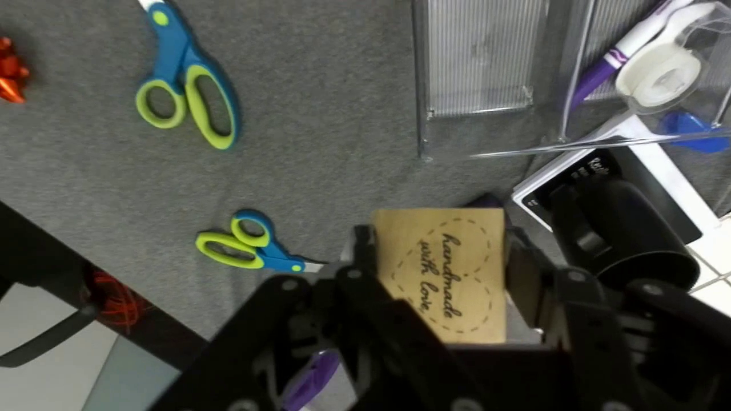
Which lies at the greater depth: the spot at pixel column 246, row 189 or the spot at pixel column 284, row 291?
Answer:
The spot at pixel column 246, row 189.
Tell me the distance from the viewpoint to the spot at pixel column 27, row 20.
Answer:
32.0 centimetres.
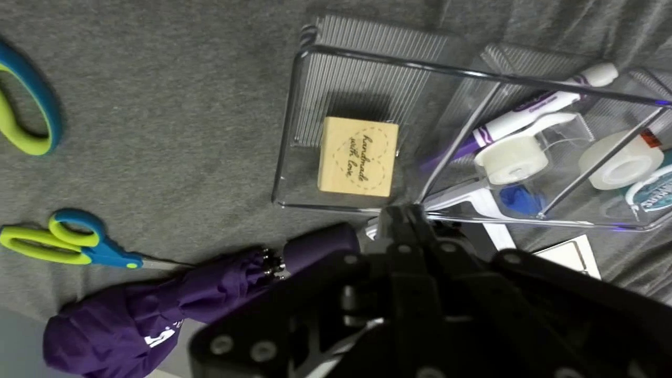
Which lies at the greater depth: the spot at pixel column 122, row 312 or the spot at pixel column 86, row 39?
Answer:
The spot at pixel column 122, row 312.
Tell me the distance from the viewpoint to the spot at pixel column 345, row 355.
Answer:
8.6 centimetres.
